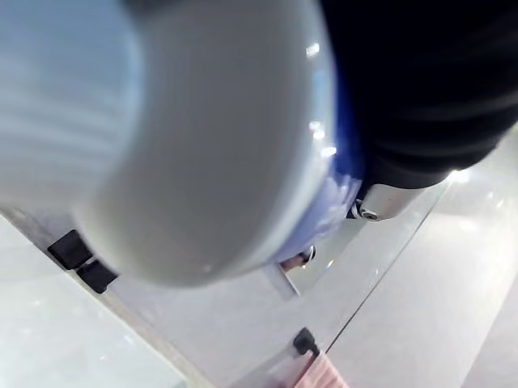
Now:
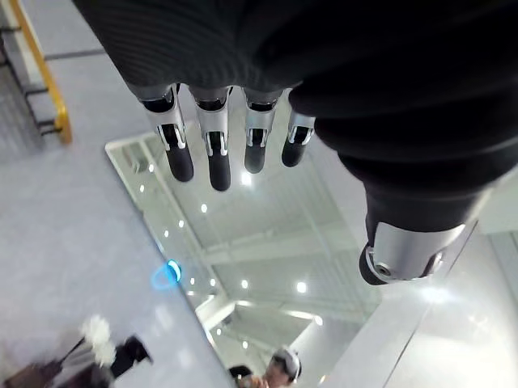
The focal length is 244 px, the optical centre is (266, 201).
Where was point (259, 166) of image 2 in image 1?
moved
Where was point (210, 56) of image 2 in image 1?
on the gripper
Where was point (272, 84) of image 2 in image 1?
on the gripper
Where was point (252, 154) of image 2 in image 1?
moved
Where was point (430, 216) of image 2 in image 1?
on the gripper
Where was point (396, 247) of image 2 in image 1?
on the gripper
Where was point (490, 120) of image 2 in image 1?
on the gripper
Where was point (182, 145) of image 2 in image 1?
moved
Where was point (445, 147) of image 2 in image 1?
on the gripper
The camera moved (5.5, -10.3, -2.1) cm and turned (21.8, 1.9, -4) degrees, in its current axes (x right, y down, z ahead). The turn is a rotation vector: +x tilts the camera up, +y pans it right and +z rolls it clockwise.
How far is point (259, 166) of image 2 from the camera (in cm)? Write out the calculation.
Same point in image 1: it moved, so can't triangulate
Estimated depth ≈ 18.6 cm
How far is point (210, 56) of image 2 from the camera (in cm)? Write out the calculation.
Same point in image 1: it moves with the camera, so can't triangulate
Estimated depth ≈ 6.7 cm
